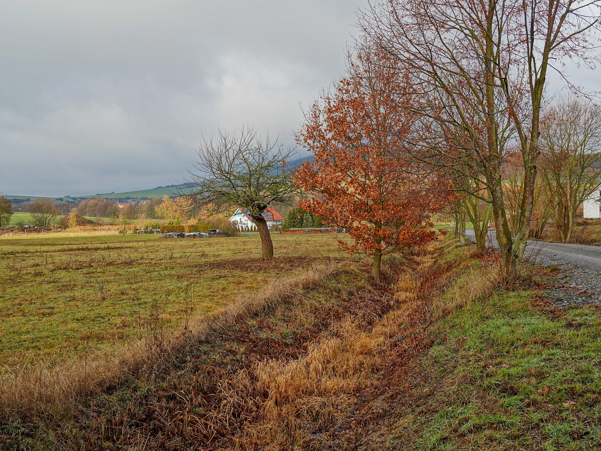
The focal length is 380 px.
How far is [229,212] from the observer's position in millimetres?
22576

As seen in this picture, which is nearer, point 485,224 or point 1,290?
point 1,290

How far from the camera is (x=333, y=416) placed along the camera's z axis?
5.57m

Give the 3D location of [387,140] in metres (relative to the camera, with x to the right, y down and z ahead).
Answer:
(2.72, -2.63, 11.59)

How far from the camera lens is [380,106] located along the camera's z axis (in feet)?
44.4

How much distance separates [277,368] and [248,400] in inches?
35.2

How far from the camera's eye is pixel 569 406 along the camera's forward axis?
3.64 metres

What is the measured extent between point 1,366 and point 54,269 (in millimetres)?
14108

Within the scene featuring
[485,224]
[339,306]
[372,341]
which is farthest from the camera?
[485,224]

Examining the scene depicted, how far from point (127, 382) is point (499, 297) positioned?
723cm

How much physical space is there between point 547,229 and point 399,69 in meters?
29.1

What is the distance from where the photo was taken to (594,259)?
11837 millimetres

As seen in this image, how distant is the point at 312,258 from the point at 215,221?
43.6 m

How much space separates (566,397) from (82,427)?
18.6 ft

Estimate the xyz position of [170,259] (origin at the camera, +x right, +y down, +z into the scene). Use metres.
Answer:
(-8.05, 2.10, 23.83)

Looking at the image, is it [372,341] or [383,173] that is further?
[383,173]

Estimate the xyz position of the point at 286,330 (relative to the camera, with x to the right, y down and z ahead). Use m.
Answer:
(-0.30, 2.40, 8.62)

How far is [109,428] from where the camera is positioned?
4.93 m

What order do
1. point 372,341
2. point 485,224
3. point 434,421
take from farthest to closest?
point 485,224
point 372,341
point 434,421

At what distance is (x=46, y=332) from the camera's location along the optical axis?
28.7 ft

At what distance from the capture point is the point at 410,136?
34.9 feet

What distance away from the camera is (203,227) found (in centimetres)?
6175

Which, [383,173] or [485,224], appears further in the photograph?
[485,224]
